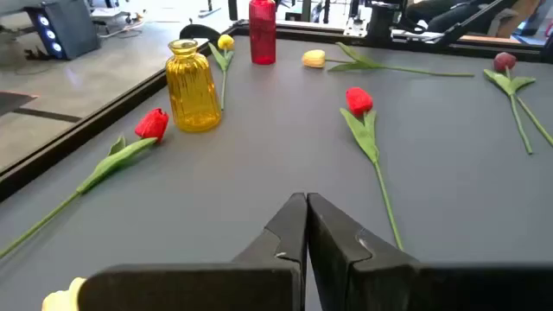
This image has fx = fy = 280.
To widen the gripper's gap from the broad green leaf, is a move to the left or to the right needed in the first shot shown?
Right
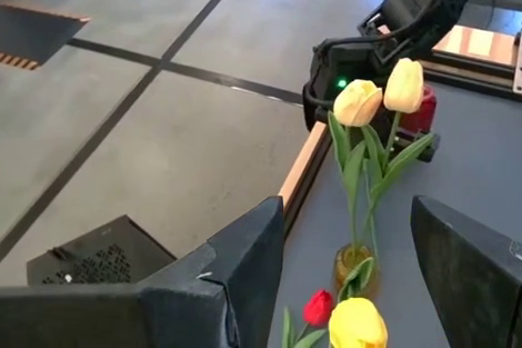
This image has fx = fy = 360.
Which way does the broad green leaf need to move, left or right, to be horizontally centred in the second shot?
Left
